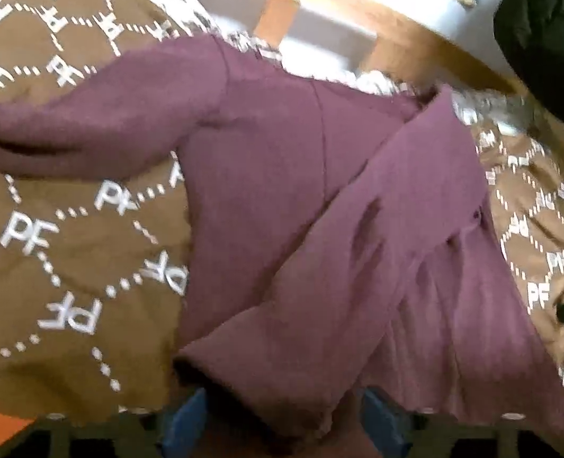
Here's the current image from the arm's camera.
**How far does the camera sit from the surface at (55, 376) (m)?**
Roughly 0.162 metres.

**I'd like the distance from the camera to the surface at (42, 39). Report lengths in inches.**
About 11.0 inches from the camera.

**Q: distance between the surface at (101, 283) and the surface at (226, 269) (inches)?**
It comes to 3.3 inches.

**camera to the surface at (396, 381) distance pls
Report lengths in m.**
Maybe 0.248 metres.

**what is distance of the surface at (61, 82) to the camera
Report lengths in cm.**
About 28.8 centimetres from the camera.

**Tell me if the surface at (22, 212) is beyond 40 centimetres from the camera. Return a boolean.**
False

